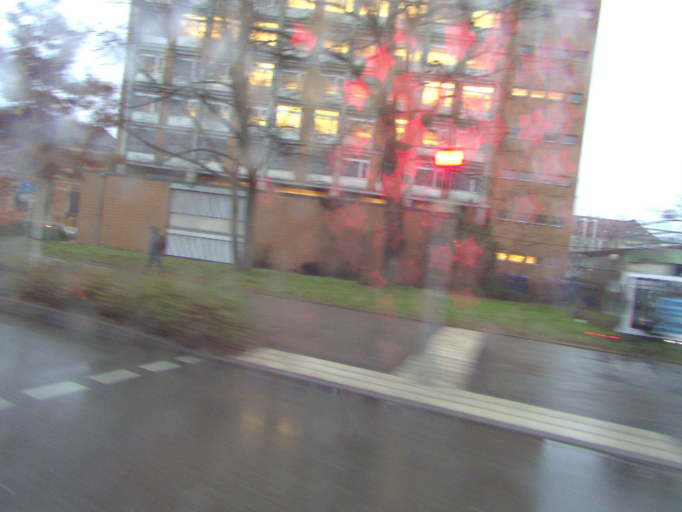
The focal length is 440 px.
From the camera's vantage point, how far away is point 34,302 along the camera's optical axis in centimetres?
857

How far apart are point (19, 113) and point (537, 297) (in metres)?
21.9

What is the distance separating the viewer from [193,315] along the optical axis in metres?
6.92

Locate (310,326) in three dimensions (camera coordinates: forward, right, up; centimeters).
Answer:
(943, -65, -146)

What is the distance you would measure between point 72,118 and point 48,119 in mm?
434

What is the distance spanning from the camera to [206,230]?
29289 millimetres

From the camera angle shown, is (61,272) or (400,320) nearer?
(61,272)

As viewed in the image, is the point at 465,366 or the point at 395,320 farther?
the point at 395,320

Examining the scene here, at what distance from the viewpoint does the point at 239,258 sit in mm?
18893

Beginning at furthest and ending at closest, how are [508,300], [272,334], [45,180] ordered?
[508,300]
[45,180]
[272,334]

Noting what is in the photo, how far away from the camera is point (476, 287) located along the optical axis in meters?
22.5

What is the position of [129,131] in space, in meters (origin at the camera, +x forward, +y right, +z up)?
(9.32, -4.41, 2.49)

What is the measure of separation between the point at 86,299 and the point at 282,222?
2083 cm

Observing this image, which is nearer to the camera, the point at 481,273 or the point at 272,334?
the point at 272,334

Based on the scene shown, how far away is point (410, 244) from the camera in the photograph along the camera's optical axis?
27.5 meters

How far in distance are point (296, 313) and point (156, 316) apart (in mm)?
4103

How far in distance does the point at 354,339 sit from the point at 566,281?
18.3m

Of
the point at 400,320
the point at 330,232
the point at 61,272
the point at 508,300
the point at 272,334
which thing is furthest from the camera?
the point at 330,232

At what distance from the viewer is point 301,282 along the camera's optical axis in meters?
18.1

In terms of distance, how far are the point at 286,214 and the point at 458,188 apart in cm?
2325

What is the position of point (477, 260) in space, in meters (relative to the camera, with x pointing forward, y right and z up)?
(26.59, 8.30, -0.27)

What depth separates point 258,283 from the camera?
16185 millimetres

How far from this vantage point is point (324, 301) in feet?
43.9
